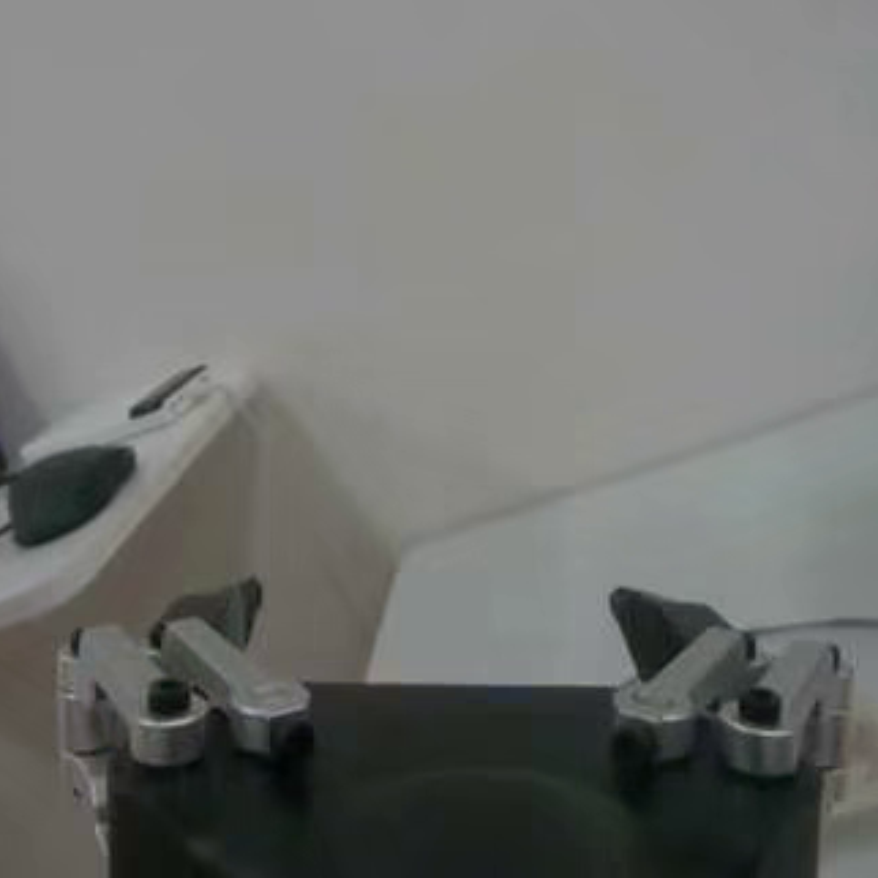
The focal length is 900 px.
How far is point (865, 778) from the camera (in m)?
0.362
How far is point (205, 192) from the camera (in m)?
0.749
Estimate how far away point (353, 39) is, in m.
0.691
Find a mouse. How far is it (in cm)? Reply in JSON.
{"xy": [64, 489], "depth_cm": 56.1}
